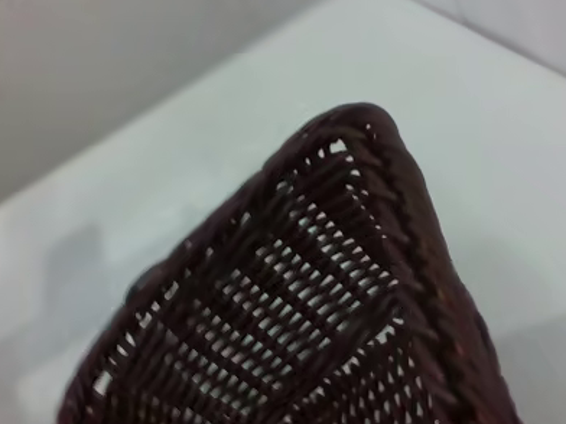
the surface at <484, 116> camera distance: 23 inches.
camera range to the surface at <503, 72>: 25 inches.
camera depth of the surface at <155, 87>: 39 inches.
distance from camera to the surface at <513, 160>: 22 inches.
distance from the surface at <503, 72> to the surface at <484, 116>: 2 inches.
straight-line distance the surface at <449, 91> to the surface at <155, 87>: 18 inches.
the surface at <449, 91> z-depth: 25 inches.
